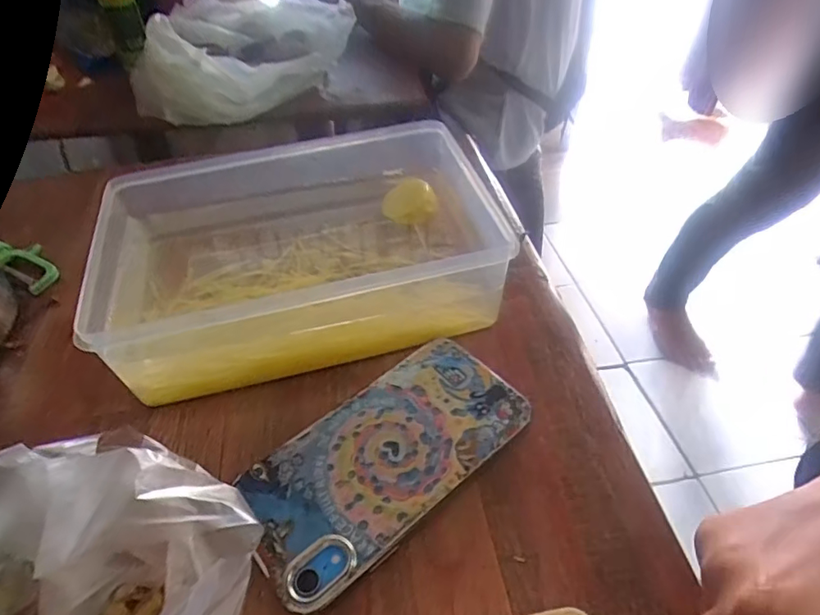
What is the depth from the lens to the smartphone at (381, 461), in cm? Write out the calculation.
Edges: (258, 565), (493, 371)
Physical size across the line of sight ≈ 15.8 cm
Size in pixels = √((493 - 258)² + (565 - 371)²) = 305 px
Focal length ≈ 530 px
Depth = focal length × physical size / size in pixels = 530 × 15.8 / 305 = 27.5 cm
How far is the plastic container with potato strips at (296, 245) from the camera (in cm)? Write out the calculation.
Edges: (72, 329), (515, 231)
Physical size across the line of sight ≈ 29.4 cm
Size in pixels = √((515 - 72)² + (329 - 231)²) = 454 px
Depth = focal length × physical size / size in pixels = 530 × 29.4 / 454 = 34.3 cm
